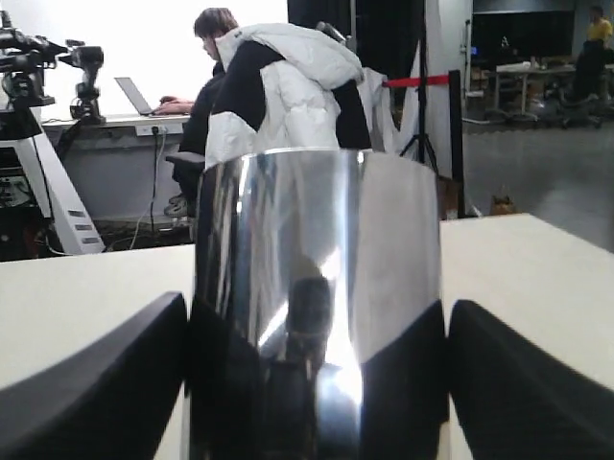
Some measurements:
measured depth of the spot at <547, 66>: 523.5 centimeters
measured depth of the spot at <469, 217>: 270.2 centimeters
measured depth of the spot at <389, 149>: 290.5 centimeters
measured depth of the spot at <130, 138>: 243.6 centimeters
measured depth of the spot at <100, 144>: 248.1 centimeters
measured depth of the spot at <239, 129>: 140.2 centimeters
